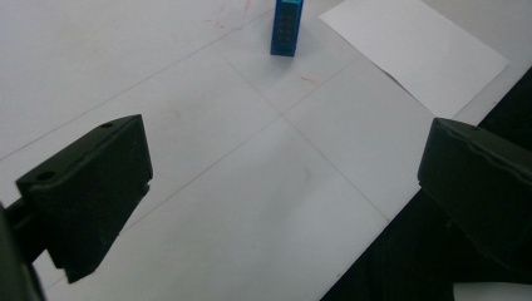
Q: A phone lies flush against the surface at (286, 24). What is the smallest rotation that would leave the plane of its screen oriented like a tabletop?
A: 89 deg
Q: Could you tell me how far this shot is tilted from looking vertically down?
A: 25 deg
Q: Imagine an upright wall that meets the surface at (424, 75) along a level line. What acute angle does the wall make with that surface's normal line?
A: 0 deg
